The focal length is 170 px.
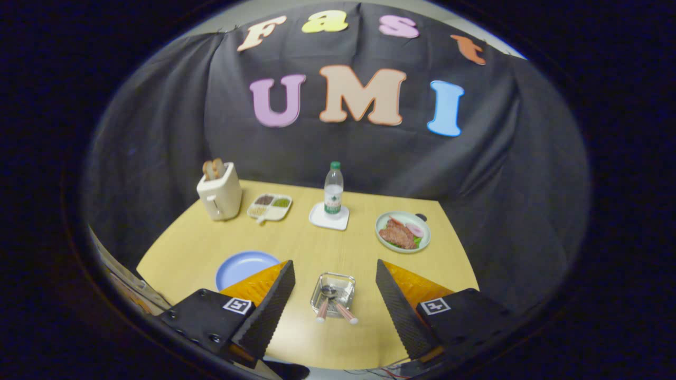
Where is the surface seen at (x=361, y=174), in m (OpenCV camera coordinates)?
(0.088, -0.114, 0.779)

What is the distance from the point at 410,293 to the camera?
86mm

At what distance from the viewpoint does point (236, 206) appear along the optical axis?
589 millimetres

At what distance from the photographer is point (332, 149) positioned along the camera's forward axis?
732mm

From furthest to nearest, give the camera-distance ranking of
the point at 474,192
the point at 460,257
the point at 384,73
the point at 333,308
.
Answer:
the point at 474,192 → the point at 384,73 → the point at 460,257 → the point at 333,308

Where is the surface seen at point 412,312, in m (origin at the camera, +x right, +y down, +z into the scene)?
(0.036, 0.068, 0.064)

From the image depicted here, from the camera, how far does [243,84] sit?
1.887 ft

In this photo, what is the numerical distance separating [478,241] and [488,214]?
0.170m

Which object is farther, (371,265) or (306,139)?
(306,139)

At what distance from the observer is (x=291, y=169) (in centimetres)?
82.0

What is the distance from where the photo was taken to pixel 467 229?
689 millimetres

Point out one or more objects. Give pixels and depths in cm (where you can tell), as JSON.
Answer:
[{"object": "cream toaster", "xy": [219, 192], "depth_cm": 49.2}, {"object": "wooden table", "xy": [338, 247], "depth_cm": 49.7}, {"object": "spoon", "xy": [346, 313]}, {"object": "divided snack tray", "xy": [270, 206], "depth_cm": 64.5}, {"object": "blue plate", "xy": [244, 266], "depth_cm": 38.9}, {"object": "water bottle", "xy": [333, 190]}]

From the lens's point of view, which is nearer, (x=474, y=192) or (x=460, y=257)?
(x=460, y=257)

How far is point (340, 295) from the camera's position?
1.077 ft

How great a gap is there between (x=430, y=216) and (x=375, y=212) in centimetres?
22.9

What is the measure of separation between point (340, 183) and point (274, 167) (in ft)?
1.503

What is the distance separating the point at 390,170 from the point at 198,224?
875 millimetres

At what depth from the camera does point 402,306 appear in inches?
2.94
